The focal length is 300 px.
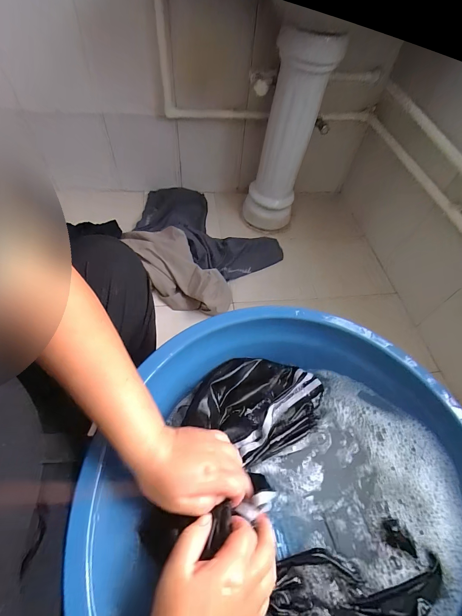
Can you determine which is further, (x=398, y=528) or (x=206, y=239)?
(x=206, y=239)

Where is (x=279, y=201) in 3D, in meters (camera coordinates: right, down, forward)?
(0.188, -0.416, 1.151)

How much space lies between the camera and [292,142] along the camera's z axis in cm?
93.3

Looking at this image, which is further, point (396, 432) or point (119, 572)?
point (396, 432)

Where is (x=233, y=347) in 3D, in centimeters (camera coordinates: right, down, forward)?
(0.4, 6.2, 47.0)

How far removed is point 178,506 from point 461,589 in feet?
1.156

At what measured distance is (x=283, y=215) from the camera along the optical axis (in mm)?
1181

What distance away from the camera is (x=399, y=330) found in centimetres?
102.7

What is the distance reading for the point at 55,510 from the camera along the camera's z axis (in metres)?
0.275

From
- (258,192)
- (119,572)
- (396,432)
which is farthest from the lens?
(258,192)

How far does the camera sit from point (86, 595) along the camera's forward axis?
0.267 m

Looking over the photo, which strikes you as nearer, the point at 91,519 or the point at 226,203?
the point at 91,519

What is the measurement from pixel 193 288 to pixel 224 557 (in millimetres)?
735

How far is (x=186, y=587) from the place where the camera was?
9.36 inches

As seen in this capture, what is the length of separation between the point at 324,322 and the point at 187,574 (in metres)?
0.347

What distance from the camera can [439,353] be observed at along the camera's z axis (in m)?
0.955

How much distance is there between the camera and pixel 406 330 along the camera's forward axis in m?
1.016

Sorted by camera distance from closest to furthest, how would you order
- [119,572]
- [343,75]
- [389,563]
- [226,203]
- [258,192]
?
[119,572], [389,563], [343,75], [258,192], [226,203]

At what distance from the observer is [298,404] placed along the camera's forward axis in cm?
46.0

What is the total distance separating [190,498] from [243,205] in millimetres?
1199

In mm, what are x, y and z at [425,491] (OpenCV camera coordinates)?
(255, 240, 386)

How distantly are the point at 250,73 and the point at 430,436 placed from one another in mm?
983

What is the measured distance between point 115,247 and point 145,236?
561 millimetres
